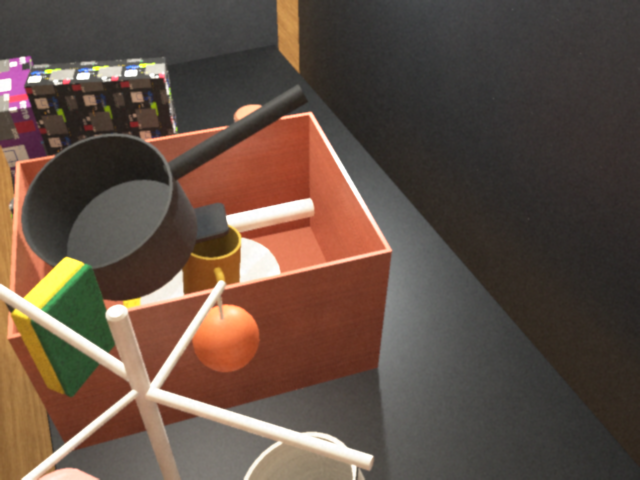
Need depth of the sponge at column 74, row 310 from the camera. Use a full sentence. -> From the viewpoint of this photo, the sponge at column 74, row 310 is 44.9 centimeters away.
For this image, is the pot at column 126, row 203 less than 200 centimeters away from the camera? Answer yes or no. -> Yes
Tell me the distance from the viewpoint to the ball at column 226, row 339. Use a full sentence. -> Looking through the camera, the ball at column 226, row 339 is about 50.9 centimeters away.
Distance, the sponge at column 74, row 310 to the ball at column 226, row 339? Use a full sentence. -> As the crow flies, the sponge at column 74, row 310 to the ball at column 226, row 339 is 12.1 centimeters.
Which is further into the scene, the surface at column 86, row 360 or the surface at column 371, row 79? Use a full sentence. -> Between the surface at column 371, row 79 and the surface at column 86, row 360, the one that lies farther from the camera is the surface at column 371, row 79.
Give the depth of the surface at column 193, row 123 relative to the camera. Use a full sentence. -> Looking through the camera, the surface at column 193, row 123 is about 127.5 centimeters away.
